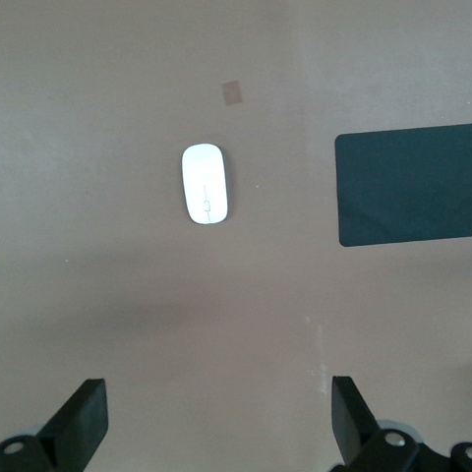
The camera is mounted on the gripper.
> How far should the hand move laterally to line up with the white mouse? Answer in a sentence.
The horizontal offset in the image from the tool tip to the white mouse is 0.048 meters to the left.
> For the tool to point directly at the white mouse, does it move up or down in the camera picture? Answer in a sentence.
In the wrist camera image, pointing straight at the white mouse requires the gripper to move up.
